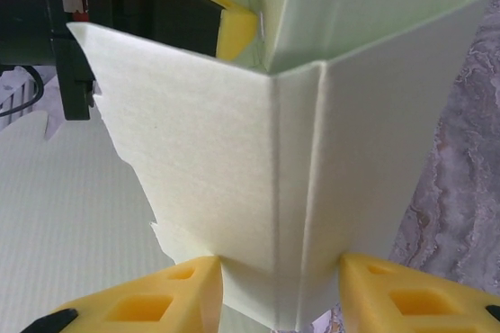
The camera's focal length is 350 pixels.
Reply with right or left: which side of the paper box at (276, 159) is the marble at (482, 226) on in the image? right
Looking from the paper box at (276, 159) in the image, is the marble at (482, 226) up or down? down
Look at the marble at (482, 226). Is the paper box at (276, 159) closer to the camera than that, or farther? closer
